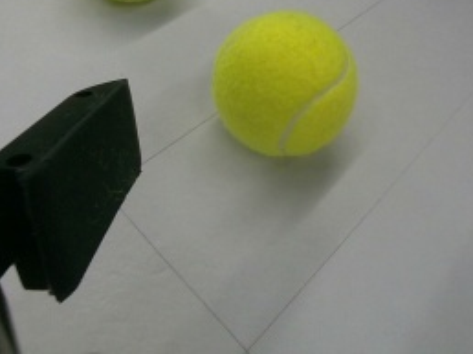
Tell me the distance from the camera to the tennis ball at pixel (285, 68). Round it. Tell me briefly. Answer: Somewhere near 0.15 m.
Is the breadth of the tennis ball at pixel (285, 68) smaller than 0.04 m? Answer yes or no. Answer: no
